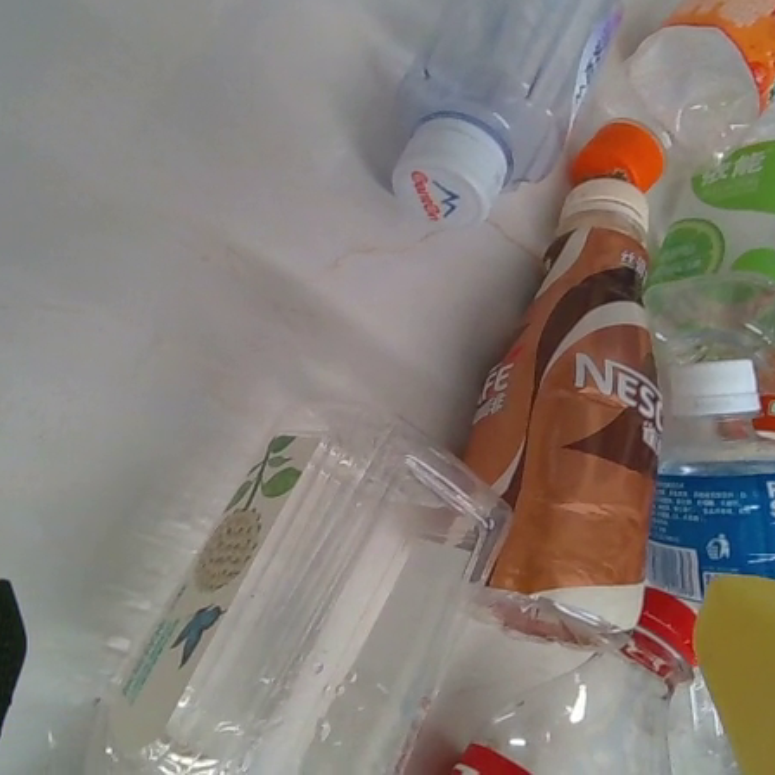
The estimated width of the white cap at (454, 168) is 3.0 cm.
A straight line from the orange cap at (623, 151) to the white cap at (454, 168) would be 10.2 cm long.
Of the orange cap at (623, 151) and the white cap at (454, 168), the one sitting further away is the orange cap.
